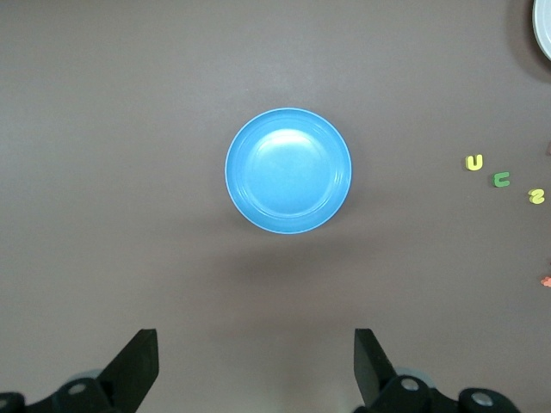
Prompt: how much left or right till im lined up with the blue plate at (287, 161)
A) 2.5 centimeters left
B) 2.5 centimeters right
Response: B) 2.5 centimeters right

Prompt: I need the approach-axis distance from the fingertips to the blue plate at (287, 161).
A) 71.2 centimeters
B) 38.3 centimeters
C) 20.6 centimeters
D) 132.4 centimeters
Response: B) 38.3 centimeters

Prompt: In the wrist cam, what up/down offset separates the end effector's pointing axis from the blue plate at (287, 161)?
A) 10.8 centimeters down
B) 10.8 centimeters up
Response: B) 10.8 centimeters up

